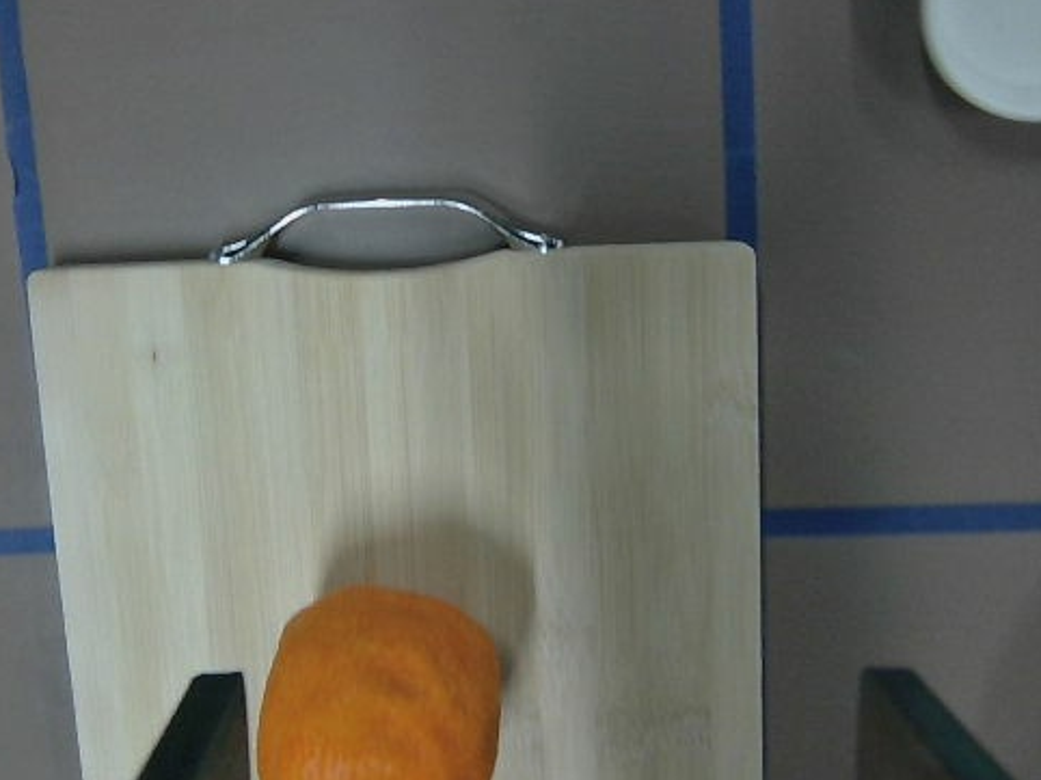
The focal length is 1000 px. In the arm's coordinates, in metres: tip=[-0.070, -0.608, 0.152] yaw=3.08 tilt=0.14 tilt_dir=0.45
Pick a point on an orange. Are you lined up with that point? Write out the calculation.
Orange: at (381, 696)
Going straight down, the gripper lands at: (567, 437)
Offset right in the image ~ -0.050 m
Offset up in the image ~ -0.062 m
Image right, in the arm's axes = (cos(yaw), sin(yaw)) = (cos(3.08), sin(3.08)) = (-0.998, 0.062)
Image up, in the arm's axes = (-sin(yaw), cos(yaw)) = (-0.062, -0.998)
Move = offset right * image right + offset up * image up = -0.050 * (-0.998, 0.062) + (-0.062) * (-0.062, -0.998) = (0.054, 0.059) m
Goal = tip + move = (-0.070, -0.608) + (0.054, 0.059) = (-0.016, -0.549) m
Length of the move = sqrt(0.054**2 + 0.059**2) = 0.080 m
Lined up (within 0.02 m)? 0.080 >= 0.02, so no
